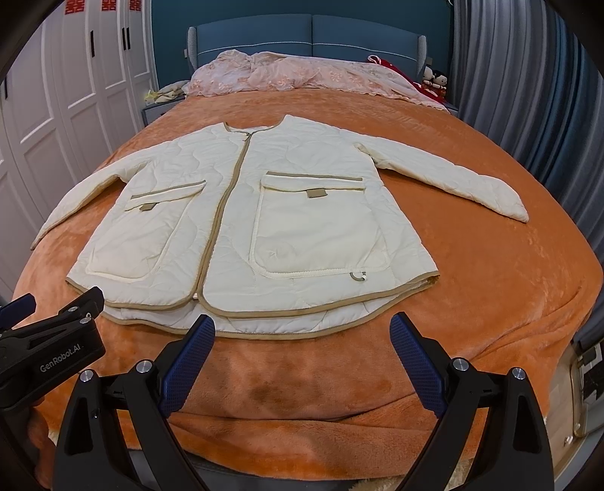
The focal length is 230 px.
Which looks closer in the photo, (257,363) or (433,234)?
(257,363)

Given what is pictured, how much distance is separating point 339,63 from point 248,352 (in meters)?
1.670

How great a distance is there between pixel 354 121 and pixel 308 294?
671mm

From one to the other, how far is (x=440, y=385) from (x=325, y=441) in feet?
0.480

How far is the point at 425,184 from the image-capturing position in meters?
0.406

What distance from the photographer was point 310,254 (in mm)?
245

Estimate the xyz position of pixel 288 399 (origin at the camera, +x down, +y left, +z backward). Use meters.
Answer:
(0.127, 0.011, -0.176)

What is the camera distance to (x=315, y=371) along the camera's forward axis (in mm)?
193

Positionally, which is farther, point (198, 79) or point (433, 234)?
point (198, 79)

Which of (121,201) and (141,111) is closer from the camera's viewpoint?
(121,201)

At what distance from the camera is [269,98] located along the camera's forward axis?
3.055 feet

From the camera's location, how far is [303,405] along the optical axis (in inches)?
6.83

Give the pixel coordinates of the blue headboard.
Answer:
(309, 34)

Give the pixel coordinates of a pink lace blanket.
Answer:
(302, 76)

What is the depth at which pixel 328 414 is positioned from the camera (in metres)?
0.170

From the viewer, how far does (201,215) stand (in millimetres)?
302

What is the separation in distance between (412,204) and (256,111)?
2.311 feet

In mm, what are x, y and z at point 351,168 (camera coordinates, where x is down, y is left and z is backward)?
(-149, -86, -384)

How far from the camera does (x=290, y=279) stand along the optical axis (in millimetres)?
229
